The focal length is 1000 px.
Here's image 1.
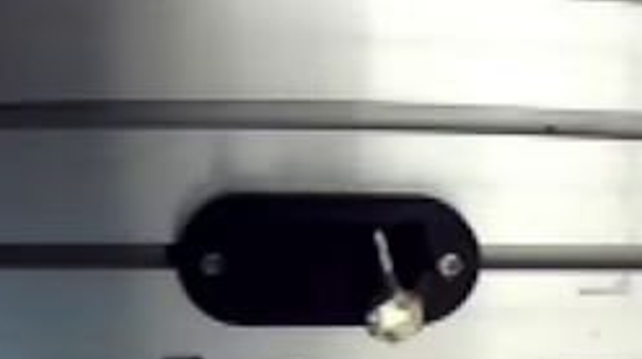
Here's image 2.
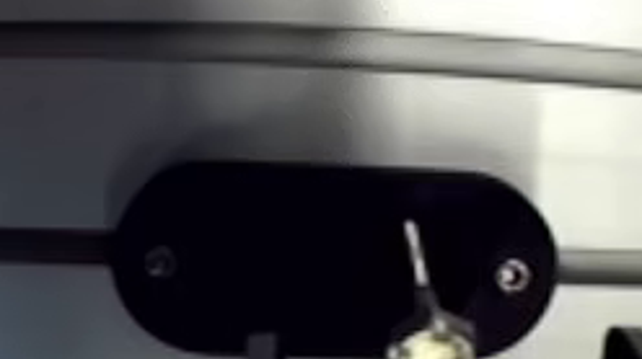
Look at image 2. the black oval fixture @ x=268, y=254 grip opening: 1.7 in
